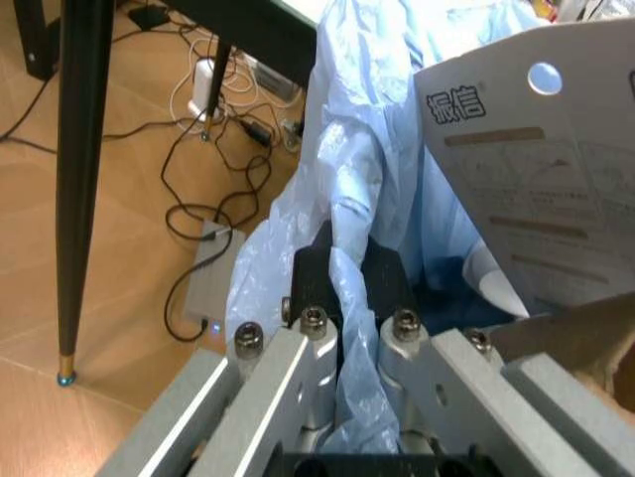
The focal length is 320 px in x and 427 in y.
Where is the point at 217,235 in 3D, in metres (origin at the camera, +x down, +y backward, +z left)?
(-0.013, -0.976, 0.293)

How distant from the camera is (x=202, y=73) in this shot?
116.3cm

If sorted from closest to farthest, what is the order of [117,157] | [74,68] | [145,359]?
1. [74,68]
2. [145,359]
3. [117,157]

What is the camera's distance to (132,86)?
3.907 ft

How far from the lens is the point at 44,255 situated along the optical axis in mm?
791

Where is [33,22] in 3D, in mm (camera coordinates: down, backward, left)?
(-487, -950, 836)

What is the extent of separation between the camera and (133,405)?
28.00 inches

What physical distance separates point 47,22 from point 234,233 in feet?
2.627

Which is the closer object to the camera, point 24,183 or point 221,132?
point 24,183

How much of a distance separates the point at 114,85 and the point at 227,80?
0.454 m

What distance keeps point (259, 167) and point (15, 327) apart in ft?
2.596

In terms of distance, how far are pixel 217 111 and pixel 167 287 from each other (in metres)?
0.644

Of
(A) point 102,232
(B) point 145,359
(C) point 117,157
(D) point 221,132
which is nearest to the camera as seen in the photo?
(B) point 145,359

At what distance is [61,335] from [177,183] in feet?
1.755

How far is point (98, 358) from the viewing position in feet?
2.395

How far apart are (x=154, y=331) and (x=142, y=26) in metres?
1.098

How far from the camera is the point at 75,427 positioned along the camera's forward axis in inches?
25.77

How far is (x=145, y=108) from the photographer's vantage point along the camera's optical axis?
1163 mm

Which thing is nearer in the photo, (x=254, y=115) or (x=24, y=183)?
(x=24, y=183)

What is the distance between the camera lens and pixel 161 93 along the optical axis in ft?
4.048

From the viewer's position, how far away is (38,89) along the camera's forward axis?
3.338 feet

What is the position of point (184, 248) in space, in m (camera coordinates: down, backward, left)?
(0.018, -0.950, 0.385)

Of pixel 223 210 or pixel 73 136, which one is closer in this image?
pixel 73 136
